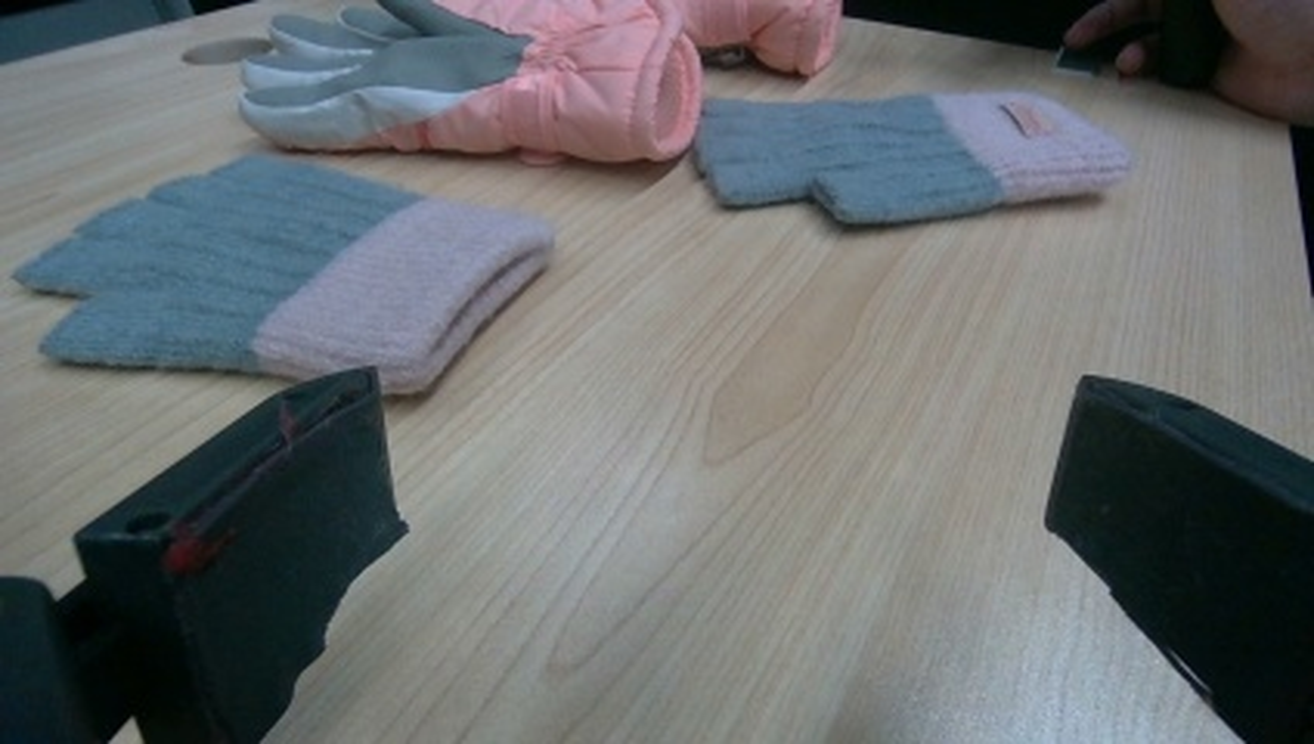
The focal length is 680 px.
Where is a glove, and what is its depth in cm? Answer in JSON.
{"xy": [906, 159], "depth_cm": 25.4}
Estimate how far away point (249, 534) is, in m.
0.062
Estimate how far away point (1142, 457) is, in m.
0.075
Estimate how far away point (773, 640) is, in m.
0.128
